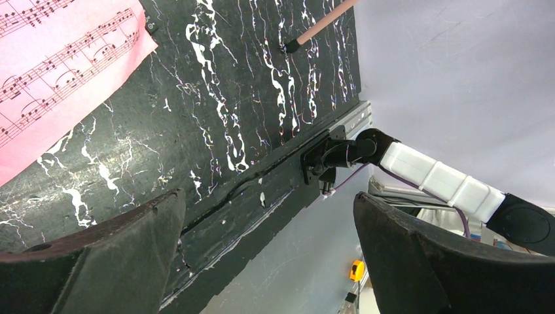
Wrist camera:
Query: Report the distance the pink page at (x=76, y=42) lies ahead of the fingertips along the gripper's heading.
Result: Close to 5.6in.
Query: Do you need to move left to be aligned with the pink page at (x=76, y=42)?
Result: Yes.
